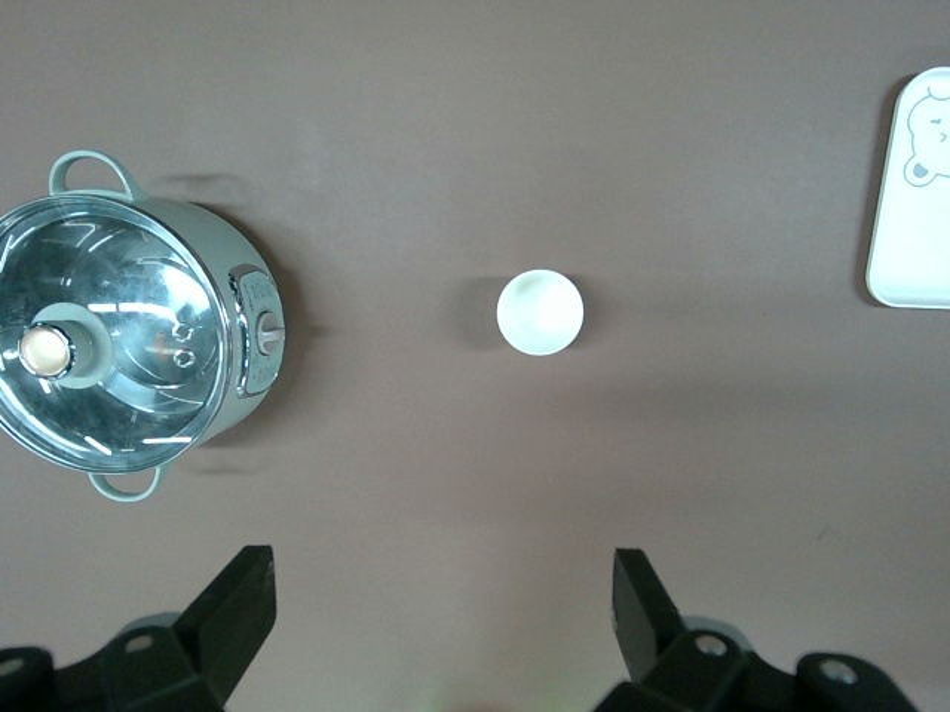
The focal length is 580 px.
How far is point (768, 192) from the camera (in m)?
0.563
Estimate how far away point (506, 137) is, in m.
0.565
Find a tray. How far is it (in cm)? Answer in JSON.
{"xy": [913, 195], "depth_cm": 55.0}
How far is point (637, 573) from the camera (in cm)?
13.4
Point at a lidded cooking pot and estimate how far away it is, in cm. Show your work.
Pixel: (126, 346)
Edge pixels: (42, 456), (194, 205)
Size in the image = sqrt((194 - 42)^2 + (456 - 205)^2) = 293 px
Actual size ≈ 26.3 cm
Depth = focal length * actual size / size in the image = 580 * 26.3 / 293 = 52.1 cm
